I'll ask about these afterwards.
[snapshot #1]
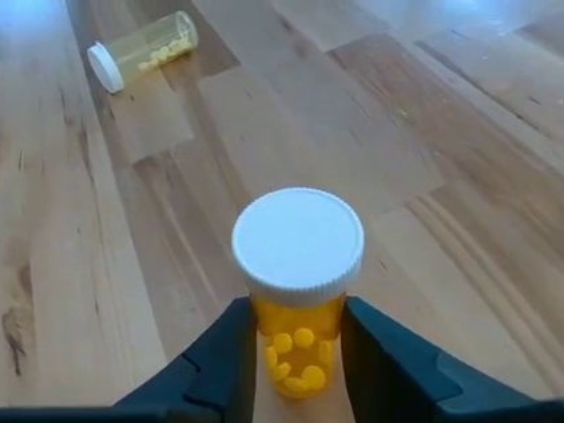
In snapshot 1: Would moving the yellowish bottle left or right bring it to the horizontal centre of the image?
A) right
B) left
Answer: A) right
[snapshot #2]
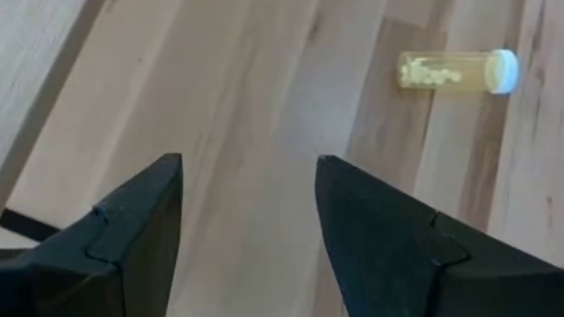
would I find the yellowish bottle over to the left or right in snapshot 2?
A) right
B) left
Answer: A) right
